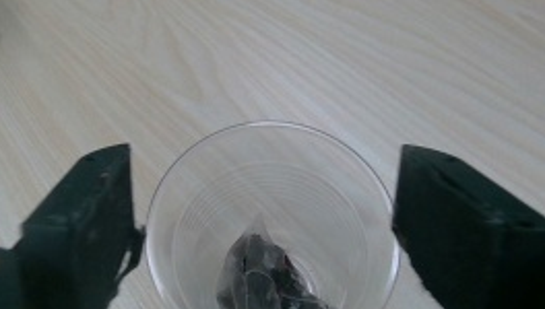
Is the surface at 281,307 farther from the camera than the surface at 325,64, or is it the other way around? -> the surface at 325,64
is there a dark tea bag here -> yes
Quick one: depth of the table at 407,13? -> 11.8 inches
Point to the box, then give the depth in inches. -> I can't tell, because I don't see any box.
Depth check: is the surface at 492,83 in front of the surface at 242,169 from the camera's point of view? -> no
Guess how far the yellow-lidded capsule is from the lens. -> I don't see the yellow-lidded capsule anywhere in the frame.
